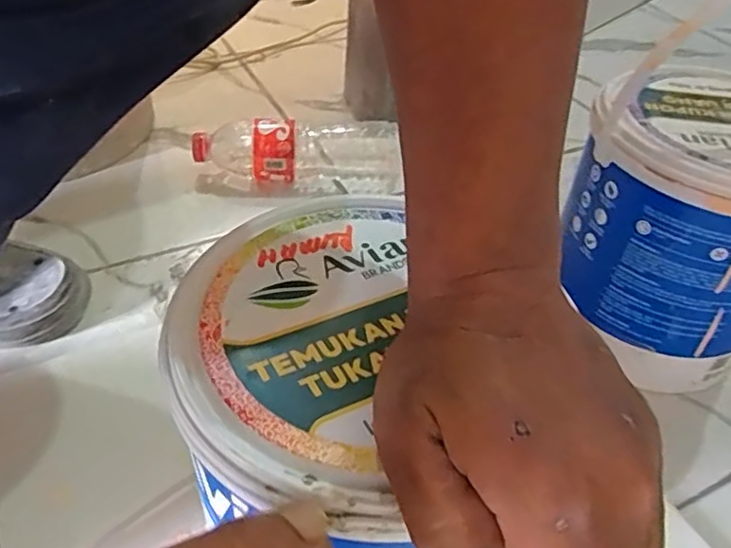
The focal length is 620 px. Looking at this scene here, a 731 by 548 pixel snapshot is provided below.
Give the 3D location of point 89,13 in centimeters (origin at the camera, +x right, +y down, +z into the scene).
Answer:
(-14.3, -13.5, 32.2)

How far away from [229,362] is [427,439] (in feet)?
0.312

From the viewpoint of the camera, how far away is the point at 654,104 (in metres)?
0.447

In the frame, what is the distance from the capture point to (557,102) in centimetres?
21.6

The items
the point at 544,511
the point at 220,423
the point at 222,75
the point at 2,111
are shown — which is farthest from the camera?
the point at 222,75

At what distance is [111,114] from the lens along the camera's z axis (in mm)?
377

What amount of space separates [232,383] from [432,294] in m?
0.085

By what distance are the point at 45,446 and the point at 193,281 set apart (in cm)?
23.6

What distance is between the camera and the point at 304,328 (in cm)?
26.2

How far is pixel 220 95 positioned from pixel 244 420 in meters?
0.715

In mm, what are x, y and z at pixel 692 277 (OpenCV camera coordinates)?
(222, 2, 423)

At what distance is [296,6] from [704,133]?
0.918 meters

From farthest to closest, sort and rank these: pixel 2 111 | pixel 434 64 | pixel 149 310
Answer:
pixel 149 310
pixel 2 111
pixel 434 64

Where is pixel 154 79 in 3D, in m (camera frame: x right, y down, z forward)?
(-0.126, -0.116, 0.373)

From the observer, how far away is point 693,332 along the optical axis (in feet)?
1.487

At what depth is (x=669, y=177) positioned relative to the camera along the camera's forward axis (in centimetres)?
39.0

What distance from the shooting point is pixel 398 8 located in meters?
0.212

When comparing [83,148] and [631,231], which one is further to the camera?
[631,231]

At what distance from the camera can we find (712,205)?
1.253ft

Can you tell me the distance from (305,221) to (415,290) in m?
0.108

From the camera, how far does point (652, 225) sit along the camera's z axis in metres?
0.417

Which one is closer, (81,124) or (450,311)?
(450,311)

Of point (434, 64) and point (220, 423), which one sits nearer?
point (434, 64)
